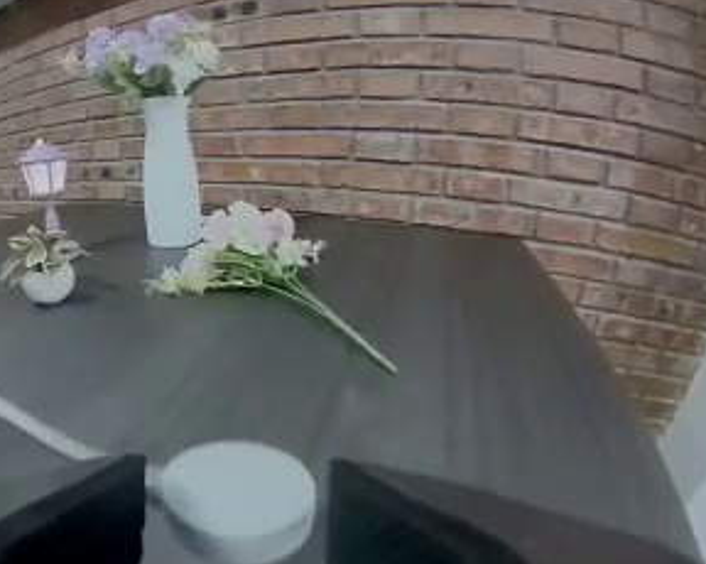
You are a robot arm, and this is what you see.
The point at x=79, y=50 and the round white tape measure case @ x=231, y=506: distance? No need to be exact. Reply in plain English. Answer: The Euclidean distance from the point at x=79, y=50 to the round white tape measure case @ x=231, y=506 measures 115 cm.
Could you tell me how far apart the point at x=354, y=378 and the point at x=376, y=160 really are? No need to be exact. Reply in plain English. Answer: The distance separating the point at x=354, y=378 and the point at x=376, y=160 is roughly 54 cm.
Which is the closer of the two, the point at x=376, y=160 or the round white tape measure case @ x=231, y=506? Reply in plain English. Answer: Comparing the point at x=376, y=160 with the round white tape measure case @ x=231, y=506, the nearer to the camera is the round white tape measure case @ x=231, y=506.
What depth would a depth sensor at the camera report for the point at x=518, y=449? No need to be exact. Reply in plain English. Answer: The point at x=518, y=449 lies at roughly 23 cm from the camera.
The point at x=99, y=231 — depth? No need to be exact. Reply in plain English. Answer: The distance between the camera and the point at x=99, y=231 comes out to 59 cm.
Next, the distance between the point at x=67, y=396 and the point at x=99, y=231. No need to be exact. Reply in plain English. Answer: The Euclidean distance from the point at x=67, y=396 to the point at x=99, y=231 measures 51 cm.
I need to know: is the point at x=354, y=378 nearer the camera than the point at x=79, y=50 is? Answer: Yes
